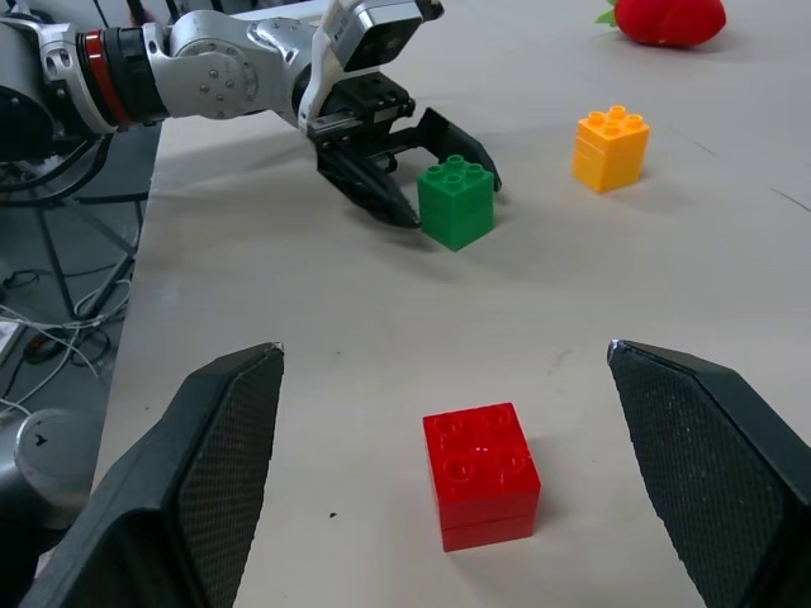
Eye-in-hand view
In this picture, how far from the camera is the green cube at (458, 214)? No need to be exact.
Relative to the camera, the green cube at (458, 214) sits at a depth of 27 cm.
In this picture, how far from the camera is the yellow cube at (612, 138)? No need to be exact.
Relative to the camera, the yellow cube at (612, 138) sits at a depth of 29 cm.
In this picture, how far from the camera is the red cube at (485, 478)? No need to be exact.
Relative to the camera, the red cube at (485, 478) sits at a depth of 15 cm.
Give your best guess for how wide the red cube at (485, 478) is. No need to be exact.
To grasp the red cube at (485, 478), the gripper must open about 3 cm.
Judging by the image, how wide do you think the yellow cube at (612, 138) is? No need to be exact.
The real width of the yellow cube at (612, 138) is roughly 4 cm.
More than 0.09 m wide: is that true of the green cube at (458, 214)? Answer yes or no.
no
